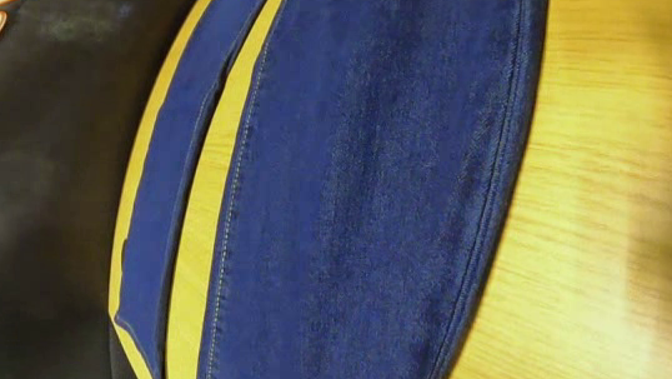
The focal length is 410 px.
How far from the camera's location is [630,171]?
0.250 ft

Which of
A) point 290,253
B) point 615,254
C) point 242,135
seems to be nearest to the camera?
point 615,254

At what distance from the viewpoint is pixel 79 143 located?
512 mm

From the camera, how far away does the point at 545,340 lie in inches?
3.25

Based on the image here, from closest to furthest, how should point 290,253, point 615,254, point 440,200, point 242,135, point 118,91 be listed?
point 615,254 → point 440,200 → point 290,253 → point 242,135 → point 118,91

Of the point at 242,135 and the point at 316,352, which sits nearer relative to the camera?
the point at 316,352

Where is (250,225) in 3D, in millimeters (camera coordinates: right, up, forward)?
(-45, -20, 205)

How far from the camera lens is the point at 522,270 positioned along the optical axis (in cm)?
9.2

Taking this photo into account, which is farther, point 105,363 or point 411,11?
point 105,363

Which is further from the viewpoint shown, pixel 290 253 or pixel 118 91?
pixel 118 91

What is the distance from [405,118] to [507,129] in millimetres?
40

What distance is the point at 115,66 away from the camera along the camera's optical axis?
527 millimetres

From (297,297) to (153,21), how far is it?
2.016 feet

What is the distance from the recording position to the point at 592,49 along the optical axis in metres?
0.09

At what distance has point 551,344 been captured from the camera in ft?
0.27

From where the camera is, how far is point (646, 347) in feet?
0.20

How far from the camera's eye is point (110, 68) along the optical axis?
1.702 feet

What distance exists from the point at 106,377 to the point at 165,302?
1.422ft

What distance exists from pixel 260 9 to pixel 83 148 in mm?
381

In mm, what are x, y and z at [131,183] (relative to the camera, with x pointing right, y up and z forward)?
(-304, 27, 545)

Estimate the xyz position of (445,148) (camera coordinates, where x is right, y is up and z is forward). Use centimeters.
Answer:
(3.3, 1.5, 11.9)

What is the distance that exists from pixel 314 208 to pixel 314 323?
5.3cm

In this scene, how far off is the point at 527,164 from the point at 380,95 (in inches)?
2.69
